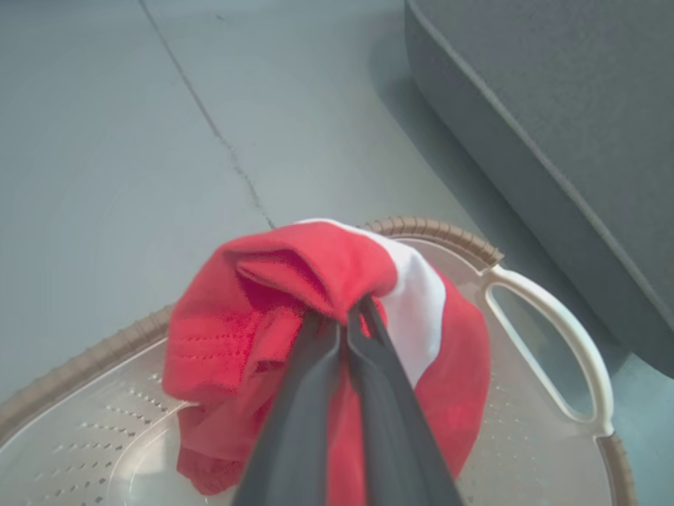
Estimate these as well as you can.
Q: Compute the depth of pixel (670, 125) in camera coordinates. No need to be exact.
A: ~24 cm.
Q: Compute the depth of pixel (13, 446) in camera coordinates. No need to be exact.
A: ~16 cm.
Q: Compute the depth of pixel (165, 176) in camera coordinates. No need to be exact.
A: ~37 cm.
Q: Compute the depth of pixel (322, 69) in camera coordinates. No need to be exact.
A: ~50 cm.
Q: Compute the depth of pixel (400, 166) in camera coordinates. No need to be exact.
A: ~47 cm.
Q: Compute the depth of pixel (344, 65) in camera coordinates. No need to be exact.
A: ~51 cm.
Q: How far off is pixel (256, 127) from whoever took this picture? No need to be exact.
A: ~43 cm.
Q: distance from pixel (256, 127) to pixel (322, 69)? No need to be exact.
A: ~15 cm.
